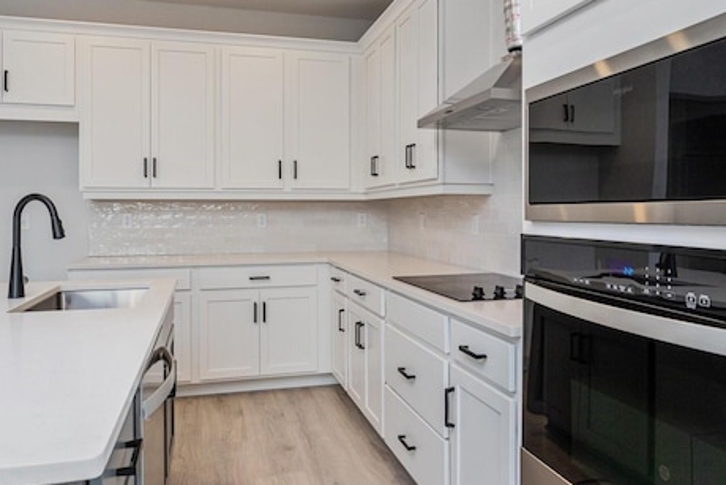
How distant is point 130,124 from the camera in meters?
3.72

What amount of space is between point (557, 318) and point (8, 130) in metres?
4.03

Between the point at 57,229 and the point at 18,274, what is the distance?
22cm

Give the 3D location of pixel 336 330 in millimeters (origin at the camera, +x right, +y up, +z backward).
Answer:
(-169, -570, -3706)

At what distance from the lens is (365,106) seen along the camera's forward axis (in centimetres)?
400

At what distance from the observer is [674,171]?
0.91m

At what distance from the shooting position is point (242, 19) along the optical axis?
422 cm

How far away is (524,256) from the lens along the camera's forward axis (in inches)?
53.9

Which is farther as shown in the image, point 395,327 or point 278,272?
point 278,272

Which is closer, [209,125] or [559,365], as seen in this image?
[559,365]

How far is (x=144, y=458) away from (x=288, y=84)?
307cm

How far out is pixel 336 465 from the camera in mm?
2740

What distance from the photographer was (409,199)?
4014 millimetres

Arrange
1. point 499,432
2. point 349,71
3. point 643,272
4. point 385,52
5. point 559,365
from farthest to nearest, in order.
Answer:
point 349,71 → point 385,52 → point 499,432 → point 559,365 → point 643,272

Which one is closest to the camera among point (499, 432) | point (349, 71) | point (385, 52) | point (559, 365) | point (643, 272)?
point (643, 272)

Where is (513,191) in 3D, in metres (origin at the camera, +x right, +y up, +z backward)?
(0.70, 0.24, -2.60)

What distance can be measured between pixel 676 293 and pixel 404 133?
2.39 meters

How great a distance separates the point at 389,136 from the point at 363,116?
2.23 feet

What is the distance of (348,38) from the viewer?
4429 millimetres

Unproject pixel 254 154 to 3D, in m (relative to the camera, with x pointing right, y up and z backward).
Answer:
(-0.76, 0.63, -3.95)

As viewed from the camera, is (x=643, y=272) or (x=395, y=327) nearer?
(x=643, y=272)

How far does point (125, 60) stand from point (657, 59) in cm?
357

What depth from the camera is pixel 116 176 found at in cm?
371
